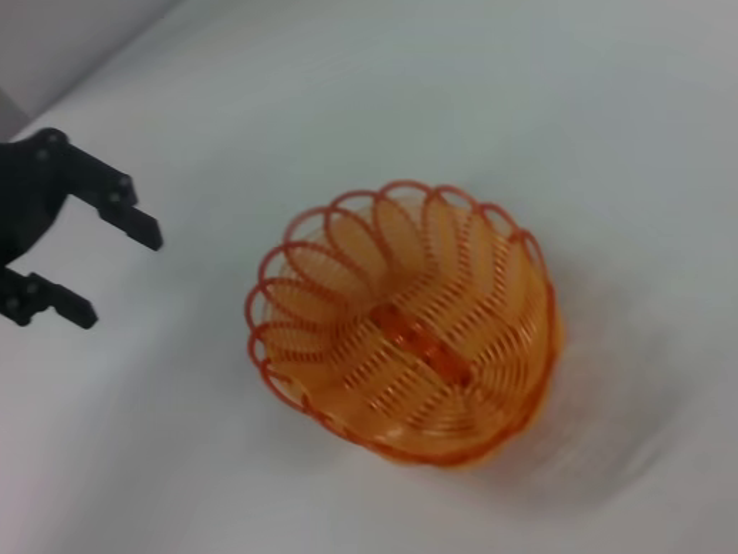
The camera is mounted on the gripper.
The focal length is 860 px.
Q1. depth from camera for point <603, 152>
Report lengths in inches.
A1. 18.3 inches

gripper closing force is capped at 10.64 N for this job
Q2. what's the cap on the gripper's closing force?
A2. the closing force is capped at 10.64 N.

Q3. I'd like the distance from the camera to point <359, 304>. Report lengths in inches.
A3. 17.9 inches

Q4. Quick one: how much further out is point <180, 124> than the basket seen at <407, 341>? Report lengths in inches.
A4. 10.4 inches

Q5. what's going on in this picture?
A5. a round orange-tan woven basket with a looped red-brown rim and a reddish-brown piece in it sits on a pale surface, with black gripper fingers at the left edge.

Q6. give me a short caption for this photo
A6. woven basket on a white surface

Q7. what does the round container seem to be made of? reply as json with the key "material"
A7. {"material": "woven wicker or wicker-look plastic"}

